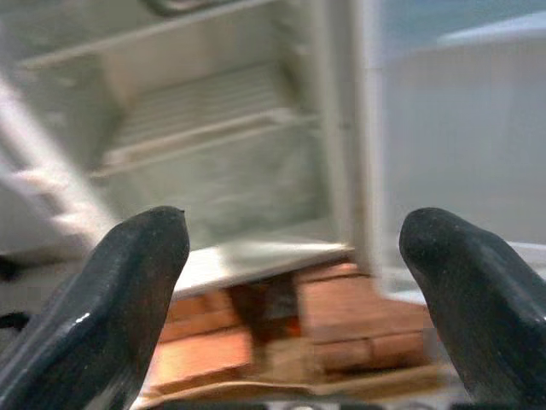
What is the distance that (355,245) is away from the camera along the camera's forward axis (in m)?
0.574

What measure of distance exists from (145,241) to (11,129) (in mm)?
453

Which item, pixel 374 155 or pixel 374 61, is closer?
pixel 374 61

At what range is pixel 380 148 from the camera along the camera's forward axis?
0.337 meters

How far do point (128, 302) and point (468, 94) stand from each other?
32.3 centimetres

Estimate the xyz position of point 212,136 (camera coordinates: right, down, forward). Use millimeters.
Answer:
(-96, -110, 532)

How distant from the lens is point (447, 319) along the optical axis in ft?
0.266

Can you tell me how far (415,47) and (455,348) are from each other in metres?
0.267

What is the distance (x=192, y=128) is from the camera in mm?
534

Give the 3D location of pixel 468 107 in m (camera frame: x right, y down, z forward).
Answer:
(0.173, -0.089, 0.302)

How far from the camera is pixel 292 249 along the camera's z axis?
634 mm

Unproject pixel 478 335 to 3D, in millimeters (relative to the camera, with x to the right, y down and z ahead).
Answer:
(42, 26, 70)

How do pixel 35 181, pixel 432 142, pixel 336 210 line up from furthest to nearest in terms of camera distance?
pixel 336 210
pixel 35 181
pixel 432 142

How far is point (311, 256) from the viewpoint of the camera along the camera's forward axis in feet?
2.033

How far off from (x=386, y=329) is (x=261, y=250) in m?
0.256

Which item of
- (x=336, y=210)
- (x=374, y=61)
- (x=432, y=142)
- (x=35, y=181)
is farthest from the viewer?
(x=336, y=210)

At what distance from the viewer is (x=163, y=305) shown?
87mm

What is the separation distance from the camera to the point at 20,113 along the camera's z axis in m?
0.426

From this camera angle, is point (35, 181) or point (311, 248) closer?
point (35, 181)

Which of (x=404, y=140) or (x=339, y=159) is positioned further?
(x=339, y=159)

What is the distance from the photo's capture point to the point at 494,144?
322 mm

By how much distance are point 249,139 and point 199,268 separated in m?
0.264

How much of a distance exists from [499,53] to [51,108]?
0.534m
